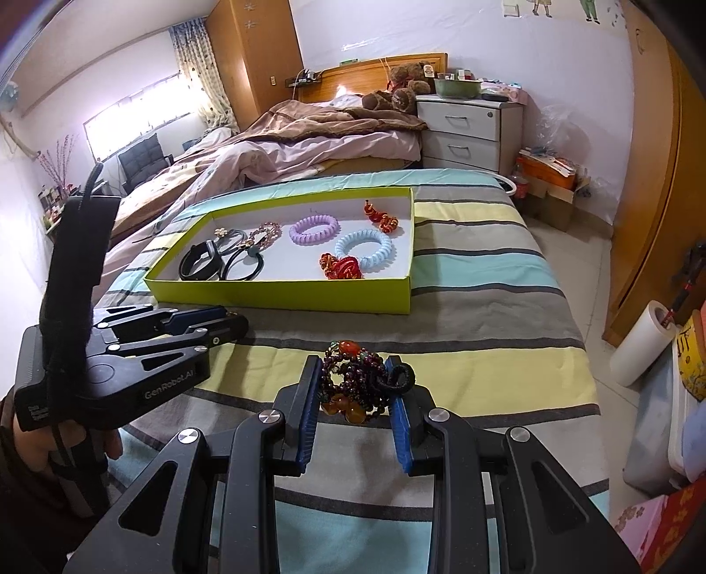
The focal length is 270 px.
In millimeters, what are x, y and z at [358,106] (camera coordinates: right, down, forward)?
(41, -1088, 1284)

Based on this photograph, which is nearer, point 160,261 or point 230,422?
point 230,422

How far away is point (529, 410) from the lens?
0.122m

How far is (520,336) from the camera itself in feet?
0.515

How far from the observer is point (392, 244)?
9.92 inches

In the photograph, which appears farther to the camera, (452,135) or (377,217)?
(452,135)

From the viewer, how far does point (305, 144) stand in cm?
89.6

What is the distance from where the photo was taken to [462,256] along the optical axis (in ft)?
0.742

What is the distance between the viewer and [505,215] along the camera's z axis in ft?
0.864

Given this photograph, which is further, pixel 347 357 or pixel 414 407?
pixel 347 357

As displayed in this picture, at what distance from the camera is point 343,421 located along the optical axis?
142 mm

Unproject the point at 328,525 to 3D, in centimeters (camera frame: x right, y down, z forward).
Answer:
(-1.1, 11.4, 9.9)

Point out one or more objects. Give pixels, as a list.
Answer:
- paper roll [639, 349]
- dark beaded bracelet [348, 384]

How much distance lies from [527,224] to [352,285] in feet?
4.270

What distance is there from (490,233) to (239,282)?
0.774 feet

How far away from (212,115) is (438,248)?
2.992 meters

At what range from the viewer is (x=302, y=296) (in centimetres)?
19.7

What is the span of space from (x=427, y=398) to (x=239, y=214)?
336mm
